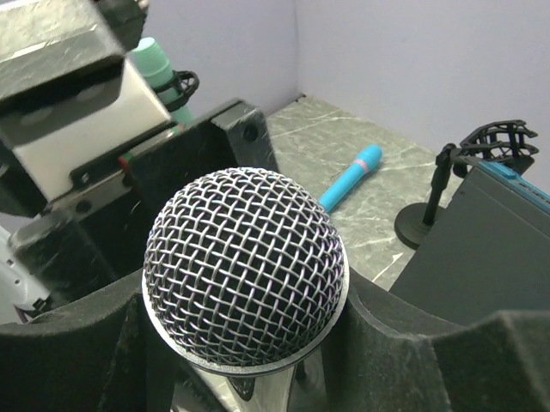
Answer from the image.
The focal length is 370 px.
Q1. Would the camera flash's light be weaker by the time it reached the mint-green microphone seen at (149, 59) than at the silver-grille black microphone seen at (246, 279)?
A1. yes

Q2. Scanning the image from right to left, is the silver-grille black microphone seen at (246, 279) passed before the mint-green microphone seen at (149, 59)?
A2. yes

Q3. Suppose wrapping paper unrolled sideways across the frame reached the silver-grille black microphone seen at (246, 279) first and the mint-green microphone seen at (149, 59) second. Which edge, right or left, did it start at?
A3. right

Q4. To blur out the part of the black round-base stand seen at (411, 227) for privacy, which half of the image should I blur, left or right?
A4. right

